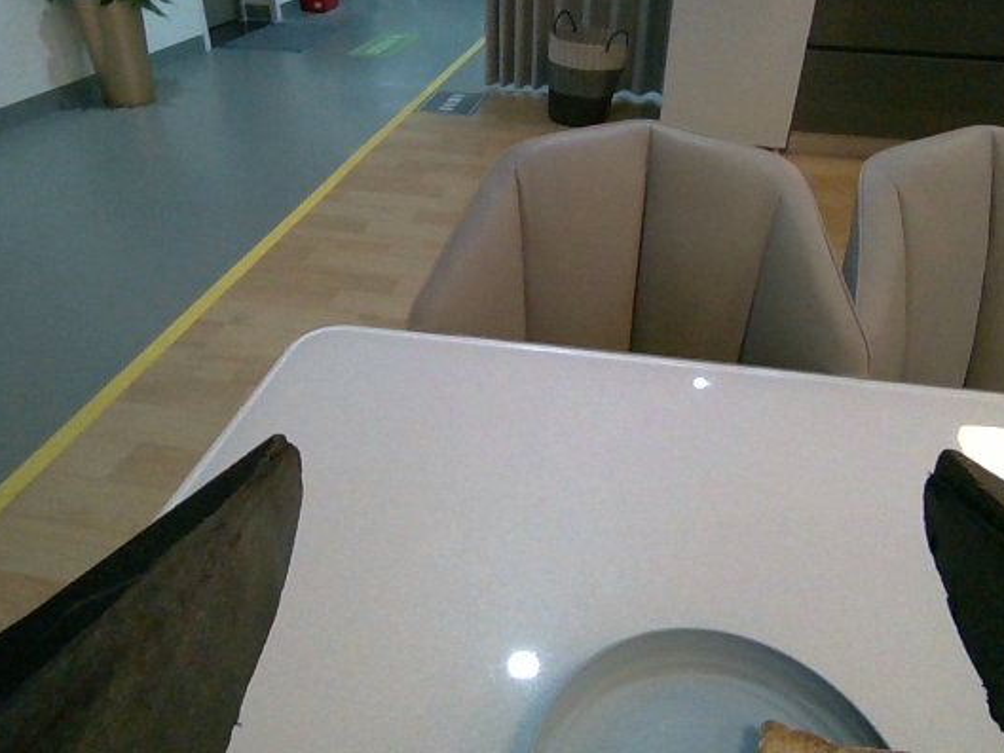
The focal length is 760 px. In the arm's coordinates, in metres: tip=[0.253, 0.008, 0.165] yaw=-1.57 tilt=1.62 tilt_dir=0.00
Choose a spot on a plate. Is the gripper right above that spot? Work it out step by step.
Plate: at (674, 697)
Going straight down, the gripper lands: below the picture
Error right in the picture ≈ 0.081 m
Error up in the picture ≈ 0.209 m
Picture right, in the arm's axes = (cos(yaw), sin(yaw)) = (cos(-1.57), sin(-1.57)) = (0.001, -1.000)
Picture up, in the arm's axes = (-sin(yaw), cos(yaw)) = (1.000, 0.001)
Move = error right × picture right + error up × picture up = 0.081 × (0.001, -1.000) + 0.209 × (1.000, 0.001) = (0.209, -0.081) m
New position = tip + move = (0.253, 0.008) + (0.209, -0.081) = (0.462, -0.073) m
Length of the move = √(0.209² + (-0.081)²) = 0.224 m
Lined up (within 0.02 m)? 0.224 ≥ 0.02, so no
